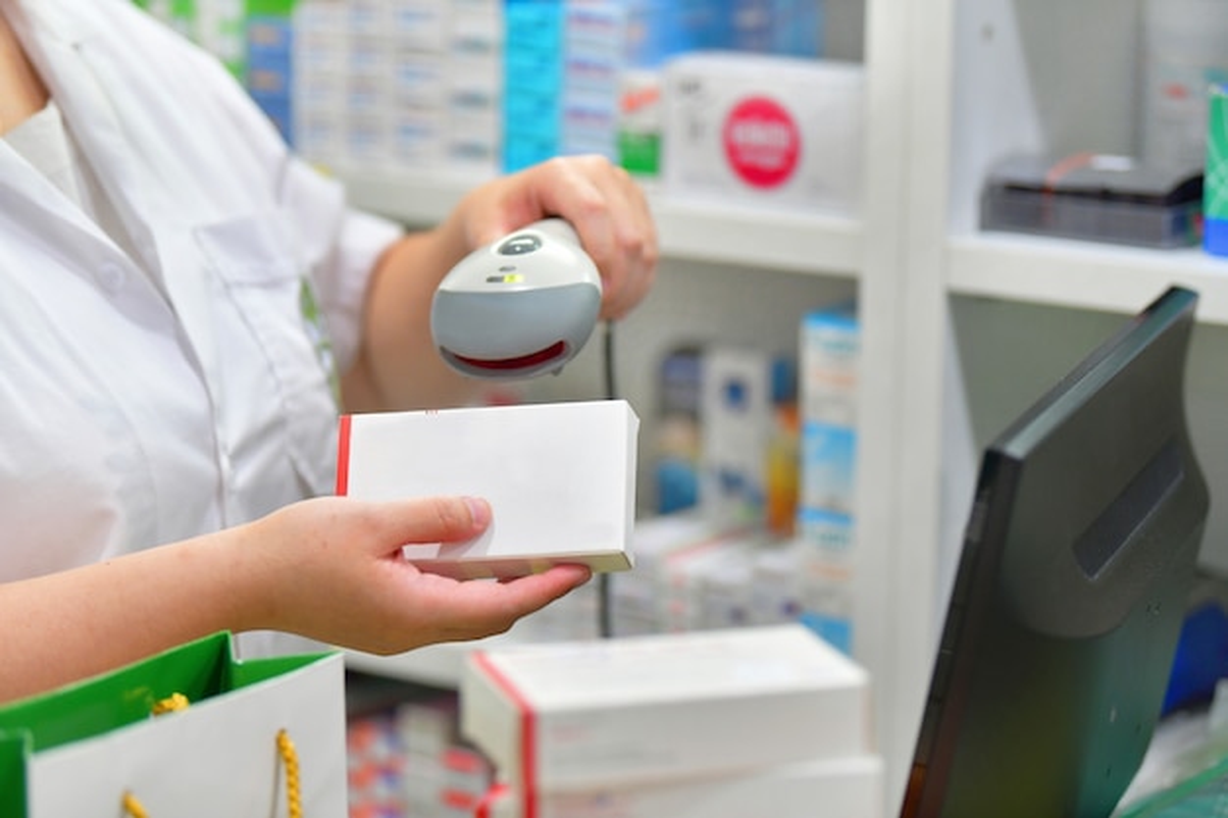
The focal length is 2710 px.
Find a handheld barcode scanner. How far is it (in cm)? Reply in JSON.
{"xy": [518, 305], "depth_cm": 123.8}
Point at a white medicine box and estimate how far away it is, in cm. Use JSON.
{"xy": [514, 471], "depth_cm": 117.0}
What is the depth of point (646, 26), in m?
1.836
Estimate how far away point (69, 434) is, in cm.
128.6
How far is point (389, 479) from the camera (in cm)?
117.5
